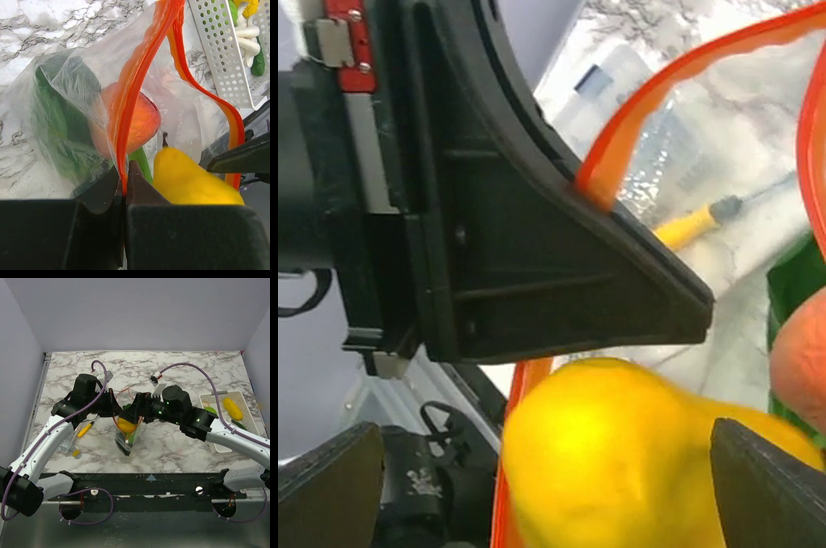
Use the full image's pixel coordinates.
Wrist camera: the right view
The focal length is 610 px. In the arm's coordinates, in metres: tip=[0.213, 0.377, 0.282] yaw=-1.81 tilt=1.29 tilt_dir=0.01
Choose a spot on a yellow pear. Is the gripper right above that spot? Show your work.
Yellow pear: pixel (617, 485)
Where the gripper would land: (560, 438)
Offset right in the picture ≈ 0.012 m
Offset up in the picture ≈ -0.012 m
Picture right, in the arm's axes = (cos(yaw), sin(yaw)) = (cos(-1.81), sin(-1.81)) = (-0.237, -0.972)
Picture up, in the arm's axes = (-sin(yaw), cos(yaw)) = (0.972, -0.237)
Move = offset right × picture right + offset up × picture up = 0.012 × (-0.237, -0.972) + (-0.012) × (0.972, -0.237) = (-0.015, -0.009) m
Target = tip + move = (0.213, 0.377) + (-0.015, -0.009) = (0.198, 0.368) m
Length of the move = √((-0.015)² + (-0.009)²) = 0.017 m
Lined up (within 0.02 m)? 0.017 < 0.02, so yes
